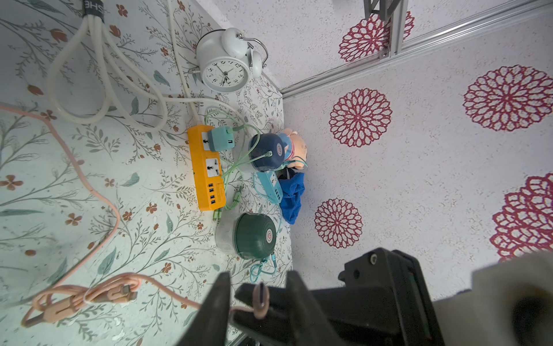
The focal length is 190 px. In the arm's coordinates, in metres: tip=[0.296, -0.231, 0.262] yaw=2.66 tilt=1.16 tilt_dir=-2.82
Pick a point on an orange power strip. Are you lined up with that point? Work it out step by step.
Orange power strip: pixel (206, 171)
Where the gripper would land if lowered straight down: (260, 280)
Error right in the picture: about 0.154 m, after correcting for the viewing angle (in raw pixels, the point is left of the landing spot)
Error up in the picture: about 0.117 m
Picture right, in the arm's axes = (cos(yaw), sin(yaw)) = (cos(2.66), sin(2.66)) = (-0.886, 0.463)
Picture up, in the arm's axes = (-sin(yaw), cos(yaw)) = (-0.463, -0.886)
Move = error right * picture right + error up * picture up = 0.154 * (-0.886, 0.463) + 0.117 * (-0.463, -0.886) = (-0.191, -0.032) m
New position = tip + move = (0.296, -0.231) + (-0.191, -0.032) = (0.105, -0.263) m
Distance to move = sqrt((-0.191)^2 + (-0.032)^2) = 0.194 m
Lined up (within 0.02 m)? 0.194 >= 0.02, so no
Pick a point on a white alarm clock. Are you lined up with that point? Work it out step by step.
White alarm clock: pixel (227, 64)
Where the gripper would land if lowered straight down: (260, 280)
Error right in the picture: about 0.133 m, after correcting for the viewing angle (in raw pixels, the point is left of the landing spot)
Error up in the picture: about 0.295 m
Picture right, in the arm's axes = (cos(yaw), sin(yaw)) = (cos(2.66), sin(2.66)) = (-0.886, 0.463)
Picture up, in the arm's axes = (-sin(yaw), cos(yaw)) = (-0.463, -0.886)
Move = error right * picture right + error up * picture up = 0.133 * (-0.886, 0.463) + 0.295 * (-0.463, -0.886) = (-0.254, -0.200) m
New position = tip + move = (0.296, -0.231) + (-0.254, -0.200) = (0.042, -0.431) m
Distance to move = sqrt((-0.254)^2 + (-0.200)^2) = 0.323 m
Lined up (within 0.02 m)? 0.323 >= 0.02, so no
